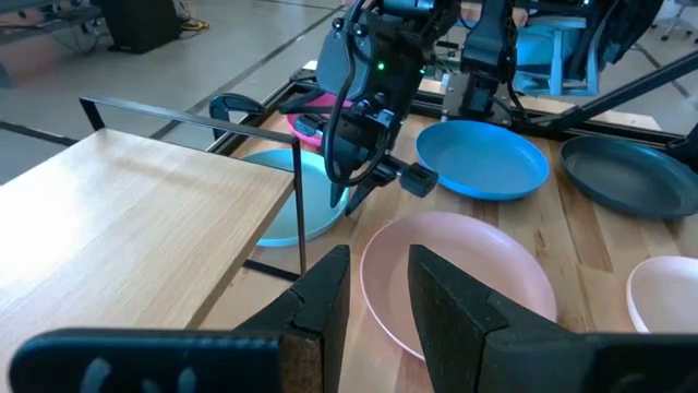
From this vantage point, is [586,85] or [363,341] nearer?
[363,341]

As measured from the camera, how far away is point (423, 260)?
9.2cm

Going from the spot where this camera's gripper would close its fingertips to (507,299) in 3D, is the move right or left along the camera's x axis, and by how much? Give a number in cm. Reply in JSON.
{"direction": "right", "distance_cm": 2.1}

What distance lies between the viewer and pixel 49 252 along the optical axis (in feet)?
0.69

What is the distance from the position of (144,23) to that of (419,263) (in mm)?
4014

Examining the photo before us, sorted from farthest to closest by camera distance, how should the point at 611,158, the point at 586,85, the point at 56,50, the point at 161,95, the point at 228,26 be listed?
the point at 228,26 → the point at 56,50 → the point at 161,95 → the point at 586,85 → the point at 611,158

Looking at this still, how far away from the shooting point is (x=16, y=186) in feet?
0.84

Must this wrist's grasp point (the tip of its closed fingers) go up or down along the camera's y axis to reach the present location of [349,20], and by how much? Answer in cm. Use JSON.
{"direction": "up", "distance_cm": 17.2}

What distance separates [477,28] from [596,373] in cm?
63.0

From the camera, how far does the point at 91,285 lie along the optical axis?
0.20 m

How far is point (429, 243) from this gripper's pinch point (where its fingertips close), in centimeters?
33.7

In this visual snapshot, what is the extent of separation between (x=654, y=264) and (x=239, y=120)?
2.099 ft

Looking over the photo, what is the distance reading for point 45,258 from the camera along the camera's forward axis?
0.21 m

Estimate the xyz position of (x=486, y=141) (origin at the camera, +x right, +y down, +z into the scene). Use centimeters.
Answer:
(23.2, -9.9, 60.3)

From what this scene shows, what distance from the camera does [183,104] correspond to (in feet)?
8.23

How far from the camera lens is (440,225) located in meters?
0.44

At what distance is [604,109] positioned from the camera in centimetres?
60.8

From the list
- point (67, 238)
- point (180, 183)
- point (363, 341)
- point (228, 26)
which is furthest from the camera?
point (228, 26)

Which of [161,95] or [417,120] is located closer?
[417,120]

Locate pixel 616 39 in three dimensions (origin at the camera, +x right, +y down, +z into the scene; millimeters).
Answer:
(1265, -760, 1665)

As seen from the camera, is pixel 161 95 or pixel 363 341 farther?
pixel 161 95

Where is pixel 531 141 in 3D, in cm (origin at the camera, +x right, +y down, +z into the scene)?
(33.2, -10.7, 64.8)

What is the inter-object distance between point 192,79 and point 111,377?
10.612 feet

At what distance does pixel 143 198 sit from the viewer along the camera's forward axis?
0.25 metres

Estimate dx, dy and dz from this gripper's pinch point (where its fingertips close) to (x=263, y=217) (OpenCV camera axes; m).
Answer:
(-0.071, -0.006, 0.137)

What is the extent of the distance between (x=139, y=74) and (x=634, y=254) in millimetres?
3378

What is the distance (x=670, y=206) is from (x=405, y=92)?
0.44 meters
